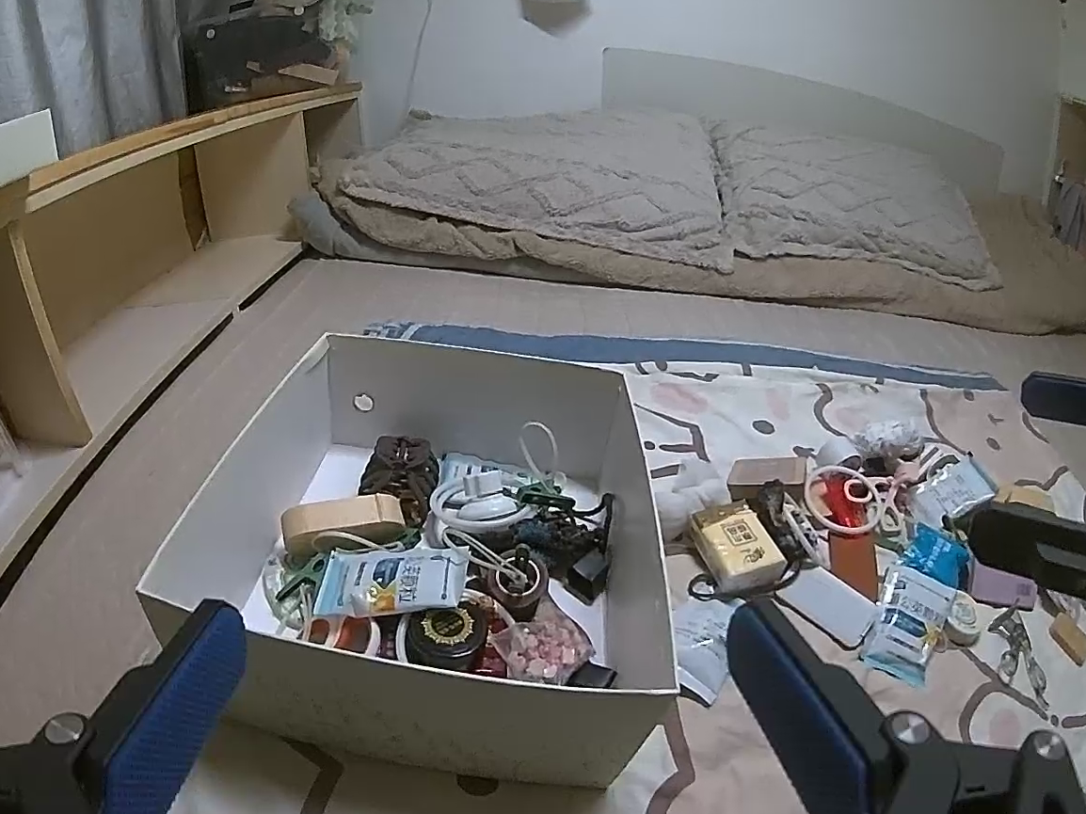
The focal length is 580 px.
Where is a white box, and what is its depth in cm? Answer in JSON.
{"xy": [451, 725], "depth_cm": 25.4}
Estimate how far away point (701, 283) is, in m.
0.91
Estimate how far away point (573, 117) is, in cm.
107.1
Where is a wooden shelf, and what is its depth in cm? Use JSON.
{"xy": [109, 172], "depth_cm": 47.7}
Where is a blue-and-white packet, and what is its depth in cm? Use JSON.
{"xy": [393, 582], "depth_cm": 35.0}
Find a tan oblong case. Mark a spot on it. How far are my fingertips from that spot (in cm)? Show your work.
Where the fingertips would meet: pixel (480, 591), depth ≈ 13.1 cm
Tan oblong case: pixel (341, 521), depth ≈ 39.5 cm
Ahead = object depth − fingertip depth = 39.5 − 13.1 = 26.4 cm
Right of the fingertips ≈ -9.8 cm
Down from the fingertips ≈ 2.2 cm
Distance = √(ahead² + right² + down²) = √(26.4² + (-9.8)² + 2.2²) = 28.2 cm
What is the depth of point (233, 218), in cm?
103.2
